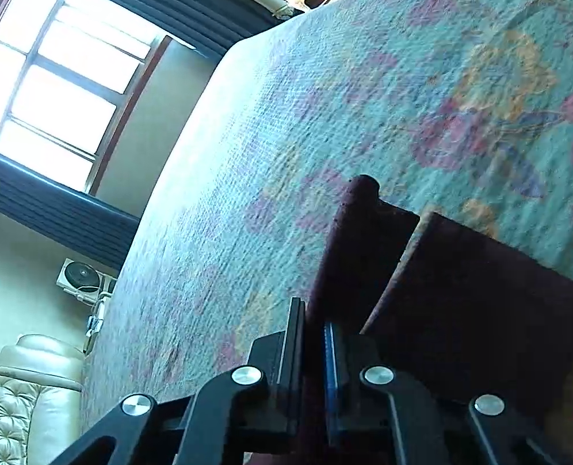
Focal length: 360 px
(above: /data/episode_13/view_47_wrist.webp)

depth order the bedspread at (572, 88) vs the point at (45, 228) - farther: the point at (45, 228)
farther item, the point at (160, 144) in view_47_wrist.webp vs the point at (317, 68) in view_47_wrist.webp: the point at (160, 144) in view_47_wrist.webp
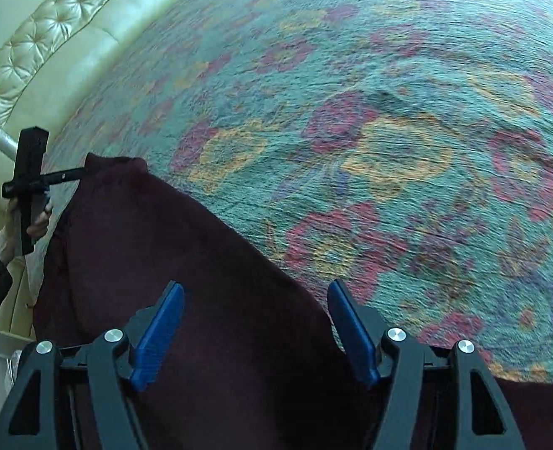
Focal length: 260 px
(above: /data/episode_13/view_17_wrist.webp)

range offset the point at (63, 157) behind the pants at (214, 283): 37.4 centimeters
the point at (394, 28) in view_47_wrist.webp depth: 35.3 centimeters
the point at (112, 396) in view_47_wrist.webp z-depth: 86.2 centimeters
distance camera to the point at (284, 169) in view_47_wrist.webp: 43.3 centimeters
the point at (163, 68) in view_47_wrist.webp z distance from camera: 288.7 centimeters
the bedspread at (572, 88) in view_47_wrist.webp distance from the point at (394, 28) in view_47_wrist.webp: 25.8 centimeters
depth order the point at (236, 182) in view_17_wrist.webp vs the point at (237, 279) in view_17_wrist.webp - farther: the point at (236, 182) in view_17_wrist.webp
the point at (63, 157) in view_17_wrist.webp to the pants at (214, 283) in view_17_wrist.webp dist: 71.2 centimeters
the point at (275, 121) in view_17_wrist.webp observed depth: 19.2 centimeters
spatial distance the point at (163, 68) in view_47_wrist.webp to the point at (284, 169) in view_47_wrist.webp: 305.3 centimeters
